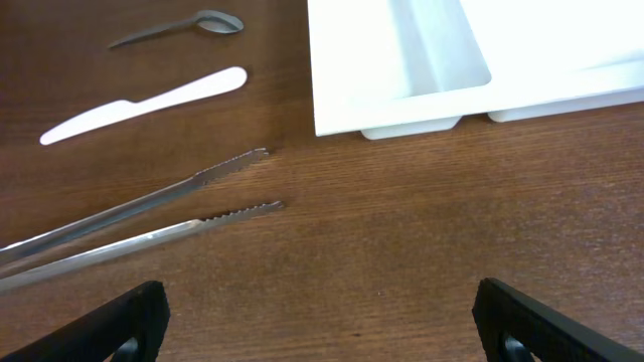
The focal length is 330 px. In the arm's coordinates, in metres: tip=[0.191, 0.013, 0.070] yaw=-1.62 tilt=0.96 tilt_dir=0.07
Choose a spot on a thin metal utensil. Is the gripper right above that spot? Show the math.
Thin metal utensil: at (197, 225)
Where the gripper would land: (347, 322)
Offset right in the picture ~ -0.092 m
Offset up in the picture ~ 0.056 m
Picture right, in the arm's axes = (cos(yaw), sin(yaw)) = (cos(-1.62), sin(-1.62)) = (-0.049, -0.999)
Picture up, in the arm's axes = (-sin(yaw), cos(yaw)) = (0.999, -0.049)
Move = offset right * picture right + offset up * picture up = -0.092 * (-0.049, -0.999) + 0.056 * (0.999, -0.049) = (0.060, 0.089) m
Goal = tip + move = (0.191, 0.013) + (0.060, 0.089) = (0.251, 0.102) m
Distance to move = sqrt(0.060**2 + 0.089**2) = 0.107 m
Lined up (within 0.02 m)? 0.107 >= 0.02, so no
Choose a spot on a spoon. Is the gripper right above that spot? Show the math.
Spoon: at (219, 23)
Where the gripper would land: (347, 322)
Offset right in the picture ~ -0.107 m
Offset up in the picture ~ 0.244 m
Picture right, in the arm's axes = (cos(yaw), sin(yaw)) = (cos(-1.62), sin(-1.62)) = (-0.049, -0.999)
Picture up, in the arm's axes = (-sin(yaw), cos(yaw)) = (0.999, -0.049)
Move = offset right * picture right + offset up * picture up = -0.107 * (-0.049, -0.999) + 0.244 * (0.999, -0.049) = (0.249, 0.095) m
Goal = tip + move = (0.191, 0.013) + (0.249, 0.095) = (0.440, 0.108) m
Distance to move = sqrt(0.249**2 + 0.095**2) = 0.267 m
Lined up (within 0.02 m)? 0.267 >= 0.02, so no
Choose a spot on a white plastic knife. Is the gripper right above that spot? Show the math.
White plastic knife: at (224, 80)
Where the gripper would land: (347, 322)
Offset right in the picture ~ -0.092 m
Offset up in the picture ~ 0.175 m
Picture right, in the arm's axes = (cos(yaw), sin(yaw)) = (cos(-1.62), sin(-1.62)) = (-0.049, -0.999)
Picture up, in the arm's axes = (-sin(yaw), cos(yaw)) = (0.999, -0.049)
Move = offset right * picture right + offset up * picture up = -0.092 * (-0.049, -0.999) + 0.175 * (0.999, -0.049) = (0.179, 0.083) m
Goal = tip + move = (0.191, 0.013) + (0.179, 0.083) = (0.370, 0.096) m
Distance to move = sqrt(0.179**2 + 0.083**2) = 0.197 m
Lined up (within 0.02 m)? 0.197 >= 0.02, so no
